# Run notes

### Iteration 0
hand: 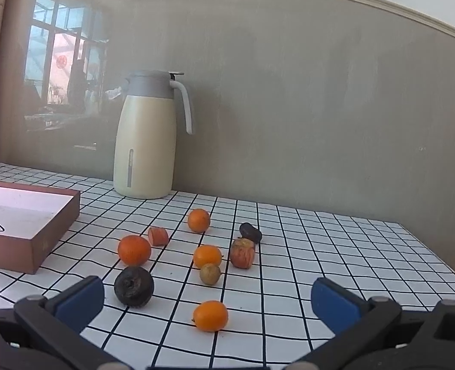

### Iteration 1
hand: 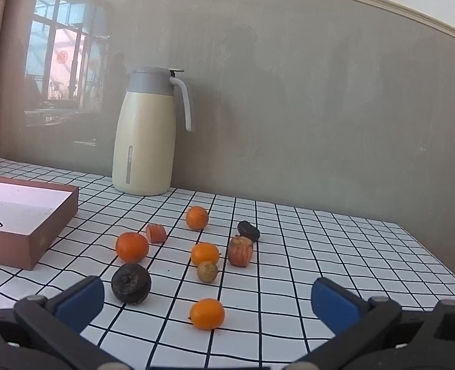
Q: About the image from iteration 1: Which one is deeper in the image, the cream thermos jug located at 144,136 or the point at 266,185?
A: point at 266,185
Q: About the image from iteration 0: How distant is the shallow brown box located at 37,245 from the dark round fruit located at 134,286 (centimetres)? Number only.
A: 13.9
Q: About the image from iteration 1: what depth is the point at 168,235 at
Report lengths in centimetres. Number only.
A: 49.6
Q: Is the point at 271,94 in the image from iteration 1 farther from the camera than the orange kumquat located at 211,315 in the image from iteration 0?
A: Yep.
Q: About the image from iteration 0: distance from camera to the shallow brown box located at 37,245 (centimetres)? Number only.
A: 32.9
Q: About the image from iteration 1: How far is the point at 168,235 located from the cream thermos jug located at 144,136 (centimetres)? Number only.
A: 24.0
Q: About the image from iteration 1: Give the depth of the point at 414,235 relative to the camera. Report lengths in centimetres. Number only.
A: 77.5
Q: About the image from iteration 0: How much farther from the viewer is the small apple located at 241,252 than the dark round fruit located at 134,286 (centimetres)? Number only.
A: 12.0
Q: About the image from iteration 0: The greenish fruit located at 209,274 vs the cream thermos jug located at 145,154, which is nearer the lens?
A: greenish fruit
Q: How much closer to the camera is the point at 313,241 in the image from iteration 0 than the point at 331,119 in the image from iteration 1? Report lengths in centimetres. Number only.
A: 17.3
